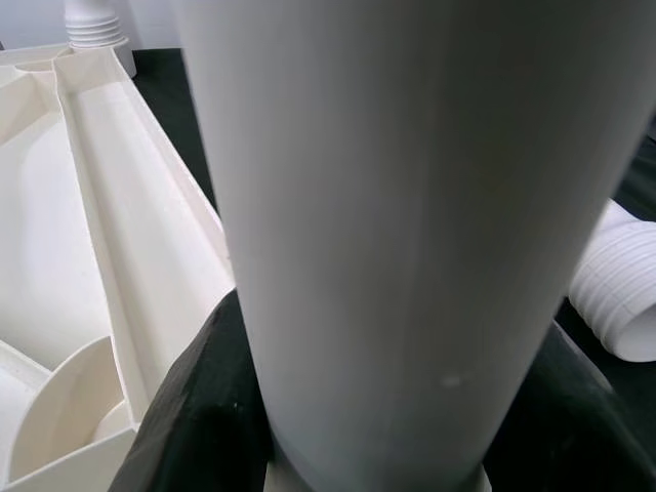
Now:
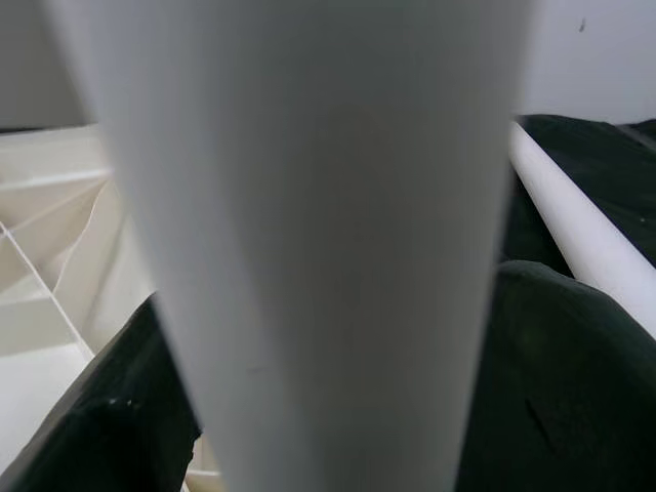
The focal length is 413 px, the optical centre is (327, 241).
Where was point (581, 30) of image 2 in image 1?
out of view
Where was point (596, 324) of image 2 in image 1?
on the gripper
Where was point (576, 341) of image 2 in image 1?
on the gripper
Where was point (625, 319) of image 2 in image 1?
on the gripper
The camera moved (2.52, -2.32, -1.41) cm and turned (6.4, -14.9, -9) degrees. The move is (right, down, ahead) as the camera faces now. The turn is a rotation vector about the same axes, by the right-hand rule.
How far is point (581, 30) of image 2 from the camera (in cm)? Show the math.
In image 1: out of view, so can't triangulate
Estimated depth ≈ 37.6 cm
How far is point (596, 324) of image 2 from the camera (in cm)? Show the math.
In image 1: it moves with the camera, so can't triangulate
Estimated depth ≈ 6.1 cm
